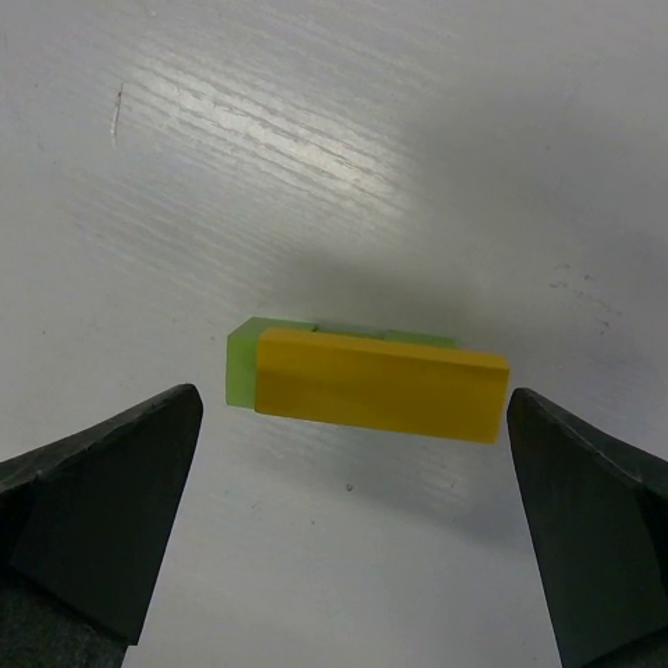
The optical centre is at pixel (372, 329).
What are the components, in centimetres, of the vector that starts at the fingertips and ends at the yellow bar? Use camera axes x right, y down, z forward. (-0.5, -0.4, 1.8)
